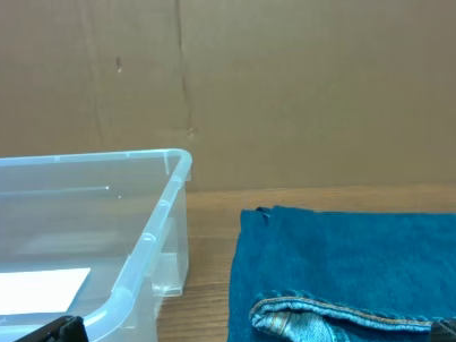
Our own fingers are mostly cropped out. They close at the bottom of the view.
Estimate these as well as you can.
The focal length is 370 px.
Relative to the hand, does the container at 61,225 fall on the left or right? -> Left
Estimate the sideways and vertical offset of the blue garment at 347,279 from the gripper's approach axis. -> Right: 8.2 centimetres / down: 12.9 centimetres
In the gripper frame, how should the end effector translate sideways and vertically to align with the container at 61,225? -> Left: 23.6 centimetres / down: 13.7 centimetres
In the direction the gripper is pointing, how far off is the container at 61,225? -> About 31.4 centimetres
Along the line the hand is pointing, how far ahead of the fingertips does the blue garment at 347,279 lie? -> About 20.2 centimetres
